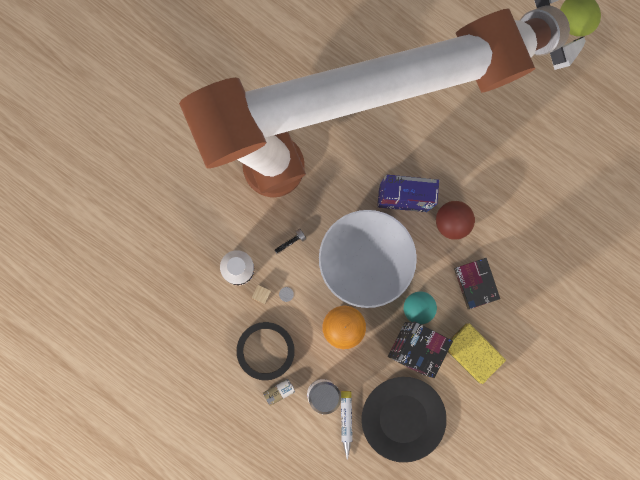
The scene depth at the bolt at [291, 241] is 2.42 m.
The plate at [404, 419] has a depth from the camera of 2.41 m.
Measured in 3D, the distance from the bowl at [367, 258] to the plate at [404, 419] is 0.28 m.
distance from the bolt at [291, 241] to the box at [408, 193] is roughly 0.25 m
Point [101, 118] is at a depth of 2.44 m.
Measured in 3D, the distance from point [101, 118] to point [4, 354] is 0.44 m.
